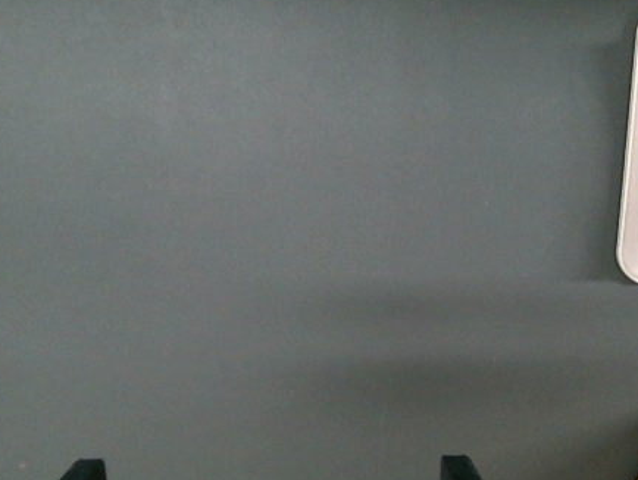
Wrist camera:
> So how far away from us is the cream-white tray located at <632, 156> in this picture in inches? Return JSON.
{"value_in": 21.4}
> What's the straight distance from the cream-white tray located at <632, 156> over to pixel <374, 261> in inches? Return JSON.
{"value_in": 10.3}
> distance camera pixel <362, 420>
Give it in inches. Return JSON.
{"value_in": 22.8}
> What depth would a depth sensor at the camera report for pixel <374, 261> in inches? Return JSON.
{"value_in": 21.8}
